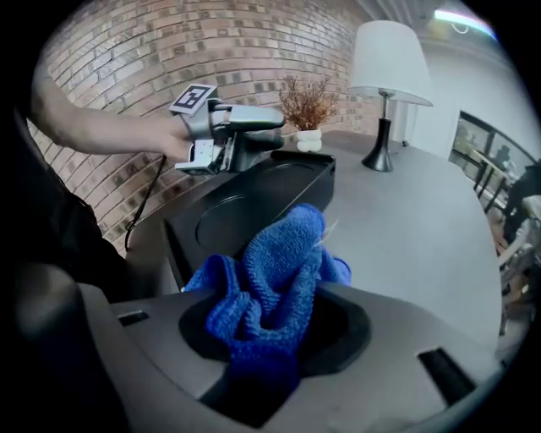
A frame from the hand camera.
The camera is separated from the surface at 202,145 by 164 millimetres.
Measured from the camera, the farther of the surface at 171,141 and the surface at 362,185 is the surface at 362,185.
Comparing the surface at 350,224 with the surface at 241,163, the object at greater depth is the surface at 241,163.
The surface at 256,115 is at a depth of 149 millimetres.
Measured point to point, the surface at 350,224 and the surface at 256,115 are 214 millimetres apart.
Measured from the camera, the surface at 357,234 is 168 millimetres away.
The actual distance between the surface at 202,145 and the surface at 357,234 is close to 268 millimetres.
